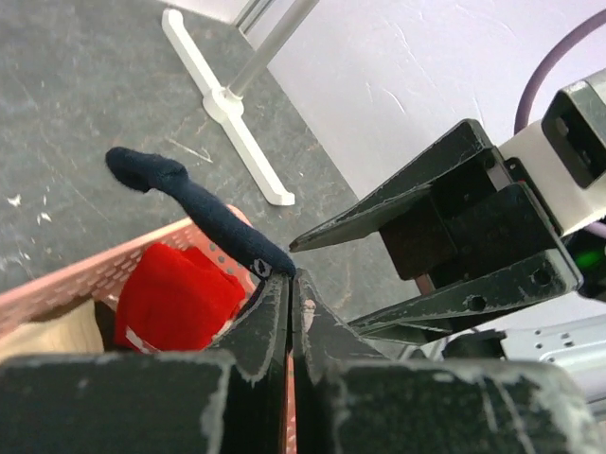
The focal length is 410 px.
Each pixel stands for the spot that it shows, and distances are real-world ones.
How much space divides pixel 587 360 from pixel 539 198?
327 millimetres

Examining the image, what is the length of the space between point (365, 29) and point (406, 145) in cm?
24.0

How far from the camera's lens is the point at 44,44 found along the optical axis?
0.445 metres

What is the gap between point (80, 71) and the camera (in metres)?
0.463

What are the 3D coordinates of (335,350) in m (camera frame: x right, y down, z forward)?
(0.006, 0.024, 0.078)

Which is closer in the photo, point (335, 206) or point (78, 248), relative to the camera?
point (78, 248)

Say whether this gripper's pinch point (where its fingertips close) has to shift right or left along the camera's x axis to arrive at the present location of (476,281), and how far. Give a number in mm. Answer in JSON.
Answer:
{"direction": "right", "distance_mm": 93}

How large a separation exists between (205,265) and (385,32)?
26.29 inches

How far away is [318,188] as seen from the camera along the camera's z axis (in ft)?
2.386

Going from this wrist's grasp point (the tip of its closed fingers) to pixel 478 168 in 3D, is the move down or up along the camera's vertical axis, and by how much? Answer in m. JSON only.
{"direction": "up", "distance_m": 0.051}

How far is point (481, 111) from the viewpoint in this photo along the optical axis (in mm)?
728

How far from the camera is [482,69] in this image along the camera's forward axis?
28.22 inches

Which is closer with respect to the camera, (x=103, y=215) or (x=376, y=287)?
(x=103, y=215)

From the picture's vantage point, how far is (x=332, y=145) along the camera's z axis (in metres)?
0.873

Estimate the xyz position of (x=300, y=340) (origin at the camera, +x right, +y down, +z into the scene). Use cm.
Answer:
(-0.1, 2.4, 8.5)

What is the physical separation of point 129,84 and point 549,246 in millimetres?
498

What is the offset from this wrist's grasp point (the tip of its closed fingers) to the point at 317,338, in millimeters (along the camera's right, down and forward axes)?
(7, 4, -64)

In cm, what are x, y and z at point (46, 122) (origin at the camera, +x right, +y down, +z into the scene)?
(-24.9, -10.2, 39.1)

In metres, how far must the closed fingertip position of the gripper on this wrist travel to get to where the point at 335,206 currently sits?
0.596

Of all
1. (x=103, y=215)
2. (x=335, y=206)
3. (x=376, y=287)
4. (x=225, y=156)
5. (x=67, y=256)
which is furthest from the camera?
(x=335, y=206)

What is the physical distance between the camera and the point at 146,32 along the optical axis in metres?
0.607

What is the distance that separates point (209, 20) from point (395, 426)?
89.1 centimetres

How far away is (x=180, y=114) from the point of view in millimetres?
556

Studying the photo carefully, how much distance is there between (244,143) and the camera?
599 millimetres

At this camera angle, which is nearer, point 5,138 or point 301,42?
point 5,138

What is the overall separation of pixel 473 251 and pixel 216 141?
0.434 meters

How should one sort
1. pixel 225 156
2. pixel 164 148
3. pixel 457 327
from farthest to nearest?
pixel 225 156 > pixel 164 148 > pixel 457 327
